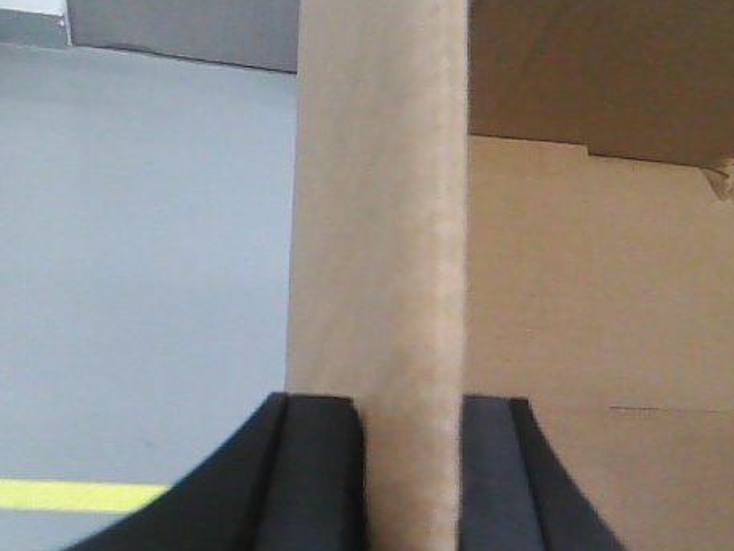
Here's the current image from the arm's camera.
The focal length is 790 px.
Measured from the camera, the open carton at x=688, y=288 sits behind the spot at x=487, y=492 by 28.0 centimetres.
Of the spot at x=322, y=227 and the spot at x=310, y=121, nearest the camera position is the spot at x=322, y=227.
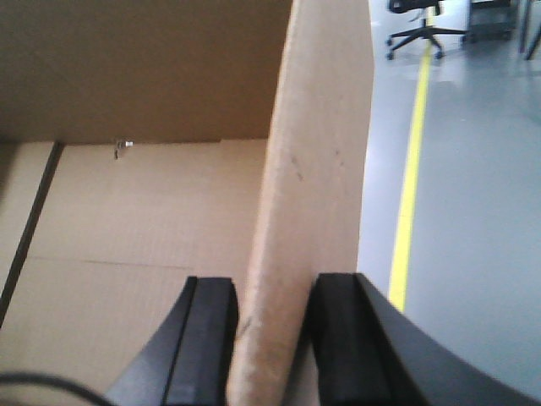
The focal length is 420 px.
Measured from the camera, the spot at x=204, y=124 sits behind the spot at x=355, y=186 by 13.3 centimetres.
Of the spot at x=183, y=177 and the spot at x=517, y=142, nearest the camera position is the spot at x=183, y=177.
